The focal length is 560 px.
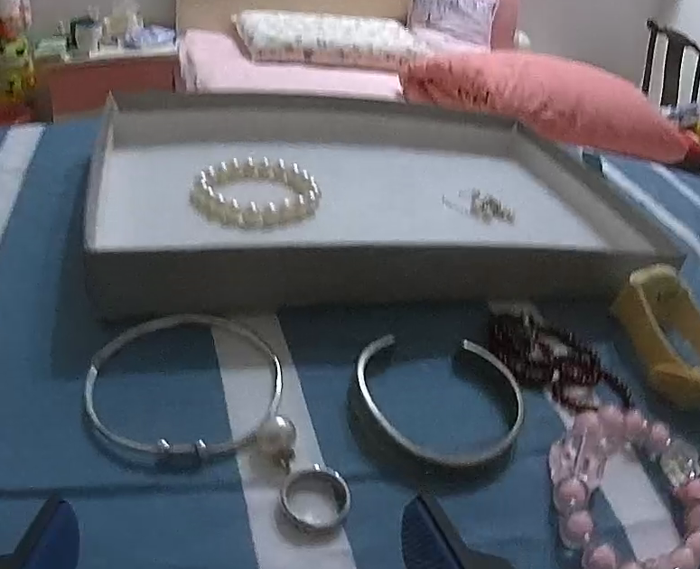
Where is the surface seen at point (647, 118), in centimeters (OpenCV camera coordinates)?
(82.9, -47.3, 132.4)

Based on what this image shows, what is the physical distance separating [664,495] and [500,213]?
0.674 feet

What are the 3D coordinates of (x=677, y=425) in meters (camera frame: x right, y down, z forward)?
(0.158, 0.058, 0.222)

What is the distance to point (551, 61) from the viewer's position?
4.666 feet

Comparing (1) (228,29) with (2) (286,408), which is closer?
(2) (286,408)

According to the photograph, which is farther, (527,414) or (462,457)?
(527,414)

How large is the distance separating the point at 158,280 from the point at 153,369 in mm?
34

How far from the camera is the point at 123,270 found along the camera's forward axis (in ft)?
0.636

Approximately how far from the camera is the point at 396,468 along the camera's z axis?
0.176 metres

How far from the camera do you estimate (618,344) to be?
0.862 feet

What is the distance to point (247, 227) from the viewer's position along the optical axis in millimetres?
280

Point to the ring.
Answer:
(313, 498)

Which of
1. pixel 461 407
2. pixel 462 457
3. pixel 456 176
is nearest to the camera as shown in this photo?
pixel 462 457

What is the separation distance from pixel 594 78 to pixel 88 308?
5.066 feet

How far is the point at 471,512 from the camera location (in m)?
0.167

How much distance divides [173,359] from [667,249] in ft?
0.971

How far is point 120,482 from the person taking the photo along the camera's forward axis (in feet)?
0.492

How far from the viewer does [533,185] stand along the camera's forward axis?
0.409 metres
